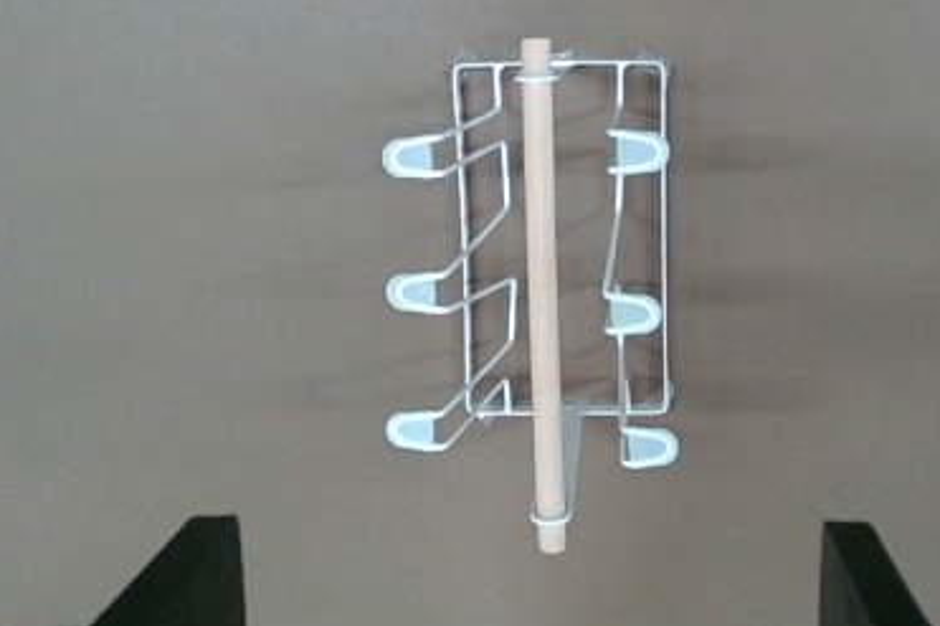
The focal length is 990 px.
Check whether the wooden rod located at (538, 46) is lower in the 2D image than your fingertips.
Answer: No.
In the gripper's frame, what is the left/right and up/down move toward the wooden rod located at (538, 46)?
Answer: Go 15 millimeters left and 110 millimeters up.
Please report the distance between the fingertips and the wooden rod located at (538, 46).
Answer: I'd put it at 310 millimeters.
